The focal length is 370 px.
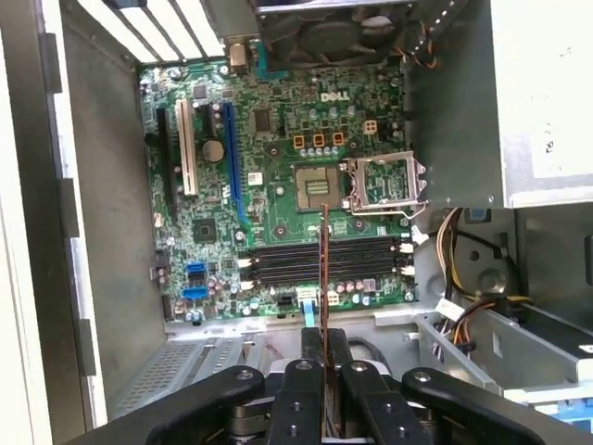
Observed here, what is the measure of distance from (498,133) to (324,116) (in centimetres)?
17.1

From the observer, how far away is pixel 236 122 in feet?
1.127

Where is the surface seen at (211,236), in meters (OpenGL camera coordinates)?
(-0.081, -0.010, -0.348)

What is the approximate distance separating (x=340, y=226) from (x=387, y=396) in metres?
0.259

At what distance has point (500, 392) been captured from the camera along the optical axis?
0.705ft

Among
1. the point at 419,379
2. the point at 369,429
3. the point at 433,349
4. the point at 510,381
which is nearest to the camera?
the point at 369,429

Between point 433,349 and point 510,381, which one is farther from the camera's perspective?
point 433,349

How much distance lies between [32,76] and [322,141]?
0.719 ft

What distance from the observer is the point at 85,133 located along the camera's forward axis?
0.830 feet

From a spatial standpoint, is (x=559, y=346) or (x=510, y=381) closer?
(x=559, y=346)

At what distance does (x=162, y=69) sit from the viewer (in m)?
0.340

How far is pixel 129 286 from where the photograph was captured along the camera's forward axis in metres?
0.297

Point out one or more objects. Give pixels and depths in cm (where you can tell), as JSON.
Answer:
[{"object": "ram", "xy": [324, 251]}, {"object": "motherboard", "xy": [279, 185], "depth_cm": 34.7}]

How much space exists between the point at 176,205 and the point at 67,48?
0.150 metres

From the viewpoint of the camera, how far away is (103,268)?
0.261m

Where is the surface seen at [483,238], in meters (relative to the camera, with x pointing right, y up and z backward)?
(0.185, -0.012, -0.362)

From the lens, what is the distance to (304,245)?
345 mm

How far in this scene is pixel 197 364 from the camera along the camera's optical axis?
0.301 m
